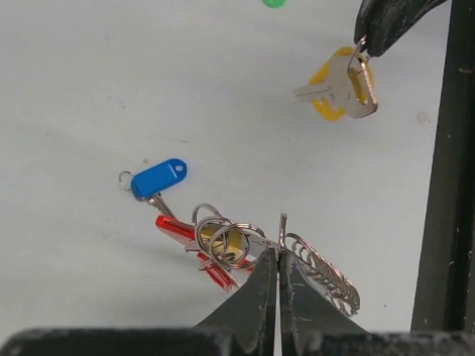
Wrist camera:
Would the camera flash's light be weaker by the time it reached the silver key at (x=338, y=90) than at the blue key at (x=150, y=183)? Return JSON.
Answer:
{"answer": "no"}
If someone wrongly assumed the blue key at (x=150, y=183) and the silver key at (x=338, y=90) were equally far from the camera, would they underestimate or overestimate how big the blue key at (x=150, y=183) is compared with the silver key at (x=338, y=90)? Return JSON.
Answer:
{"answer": "underestimate"}
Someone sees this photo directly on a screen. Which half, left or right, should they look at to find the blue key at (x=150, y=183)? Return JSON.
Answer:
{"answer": "left"}
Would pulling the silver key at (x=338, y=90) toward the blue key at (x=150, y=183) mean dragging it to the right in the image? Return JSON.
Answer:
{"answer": "no"}
